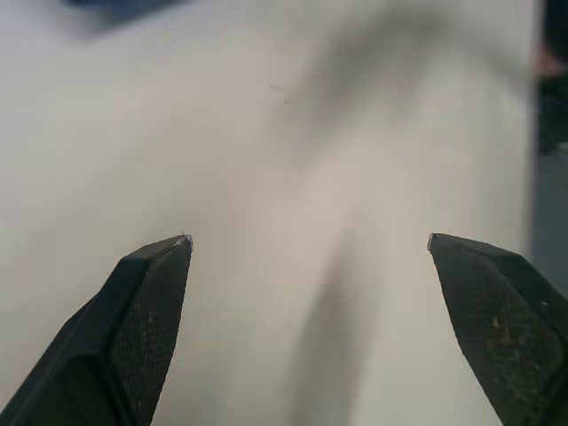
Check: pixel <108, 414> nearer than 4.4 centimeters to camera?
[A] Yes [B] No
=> [B] No
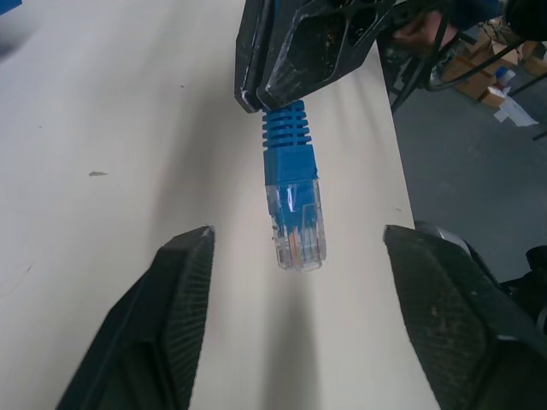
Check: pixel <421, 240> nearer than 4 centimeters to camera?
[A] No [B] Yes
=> [A] No
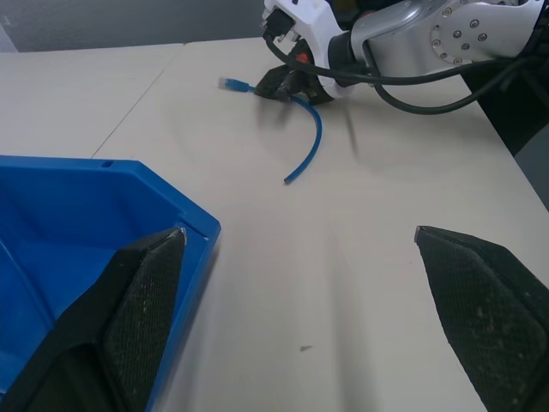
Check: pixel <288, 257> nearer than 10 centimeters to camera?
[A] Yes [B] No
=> [B] No
